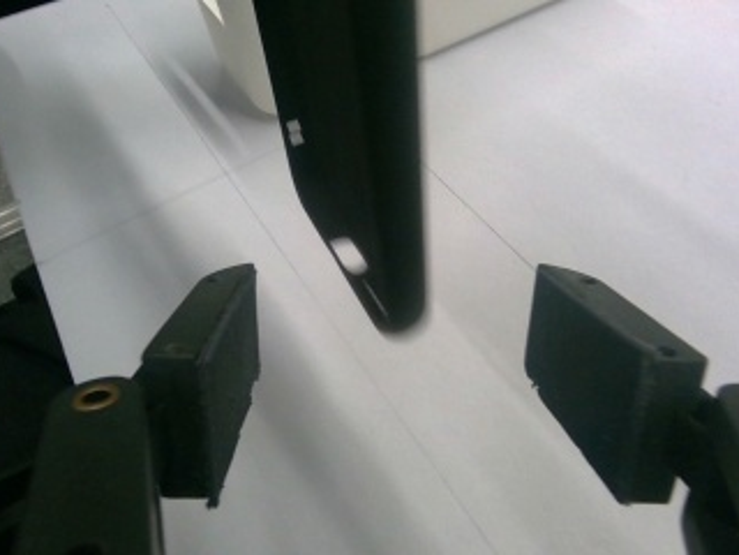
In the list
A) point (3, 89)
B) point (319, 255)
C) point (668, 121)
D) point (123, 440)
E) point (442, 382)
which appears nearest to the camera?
point (123, 440)

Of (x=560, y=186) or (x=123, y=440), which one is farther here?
(x=560, y=186)

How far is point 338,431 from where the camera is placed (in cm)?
19.9

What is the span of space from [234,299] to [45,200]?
0.808 ft

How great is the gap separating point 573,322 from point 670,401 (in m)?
0.020

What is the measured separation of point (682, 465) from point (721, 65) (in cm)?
33.2

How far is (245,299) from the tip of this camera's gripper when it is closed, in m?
0.033

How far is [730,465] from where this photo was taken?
0.198ft

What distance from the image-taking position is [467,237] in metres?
0.248

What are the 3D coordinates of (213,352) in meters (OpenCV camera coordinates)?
(-0.023, 0.011, 0.073)

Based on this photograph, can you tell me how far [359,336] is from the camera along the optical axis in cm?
22.1

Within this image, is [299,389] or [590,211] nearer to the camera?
[299,389]

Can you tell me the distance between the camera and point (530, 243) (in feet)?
0.802

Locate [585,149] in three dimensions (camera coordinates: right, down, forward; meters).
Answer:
(0.117, -0.070, 0.278)

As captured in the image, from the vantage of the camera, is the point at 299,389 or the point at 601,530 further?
the point at 299,389

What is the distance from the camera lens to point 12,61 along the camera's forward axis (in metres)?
0.341

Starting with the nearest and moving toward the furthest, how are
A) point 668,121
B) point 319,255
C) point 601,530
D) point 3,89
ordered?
point 601,530
point 319,255
point 668,121
point 3,89

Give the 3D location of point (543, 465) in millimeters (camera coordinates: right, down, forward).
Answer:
(65, 70, 190)

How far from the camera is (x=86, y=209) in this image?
0.873ft

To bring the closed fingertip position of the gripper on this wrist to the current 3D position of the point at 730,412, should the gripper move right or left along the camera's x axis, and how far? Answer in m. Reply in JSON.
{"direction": "right", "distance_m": 0.041}

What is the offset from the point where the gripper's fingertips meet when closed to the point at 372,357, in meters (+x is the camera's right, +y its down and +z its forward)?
(-0.003, 0.028, 0.103)

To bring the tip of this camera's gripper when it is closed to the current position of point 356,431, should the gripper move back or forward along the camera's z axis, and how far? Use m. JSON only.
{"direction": "forward", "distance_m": 0.086}

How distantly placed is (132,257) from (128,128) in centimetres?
10.1

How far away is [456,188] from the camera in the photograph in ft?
0.871

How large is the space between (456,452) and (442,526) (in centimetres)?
2.7

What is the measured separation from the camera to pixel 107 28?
35.9cm

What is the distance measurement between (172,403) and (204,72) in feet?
1.017
